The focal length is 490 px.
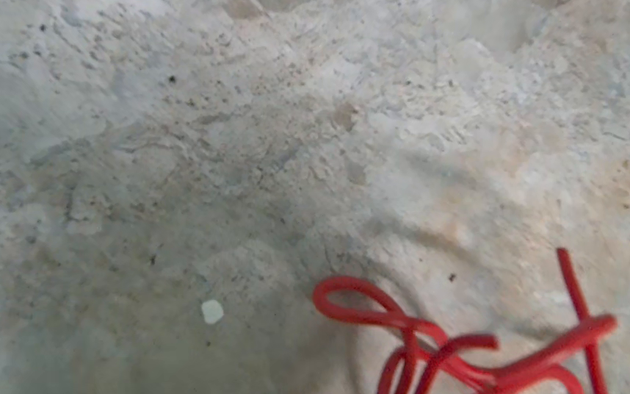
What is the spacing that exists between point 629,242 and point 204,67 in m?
0.132

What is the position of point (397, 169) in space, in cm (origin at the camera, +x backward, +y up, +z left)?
(-12.8, 0.7, -2.0)

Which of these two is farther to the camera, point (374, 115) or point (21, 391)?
point (374, 115)

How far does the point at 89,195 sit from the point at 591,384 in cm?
14.2

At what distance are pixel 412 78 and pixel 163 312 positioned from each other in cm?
8.1

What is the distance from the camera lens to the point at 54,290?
0.327 ft

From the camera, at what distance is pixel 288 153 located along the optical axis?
0.384 feet

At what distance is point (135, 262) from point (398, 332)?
2.60 inches

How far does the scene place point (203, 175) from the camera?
0.110m

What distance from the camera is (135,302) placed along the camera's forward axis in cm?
10.6

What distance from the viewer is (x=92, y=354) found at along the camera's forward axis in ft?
0.338

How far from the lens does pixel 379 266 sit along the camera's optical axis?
0.126m

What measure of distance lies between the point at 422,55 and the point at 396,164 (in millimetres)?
28

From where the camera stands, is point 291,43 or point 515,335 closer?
point 291,43

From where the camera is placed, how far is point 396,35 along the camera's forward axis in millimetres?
127

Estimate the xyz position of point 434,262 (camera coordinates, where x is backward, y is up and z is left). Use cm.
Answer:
(-13.2, -1.5, -3.0)

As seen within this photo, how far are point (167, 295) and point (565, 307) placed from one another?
0.358 ft

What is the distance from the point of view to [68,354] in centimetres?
10.1

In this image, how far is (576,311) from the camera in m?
0.148

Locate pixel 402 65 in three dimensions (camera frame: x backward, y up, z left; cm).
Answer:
(-12.7, 3.2, -2.2)

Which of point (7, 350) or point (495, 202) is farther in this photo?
point (495, 202)
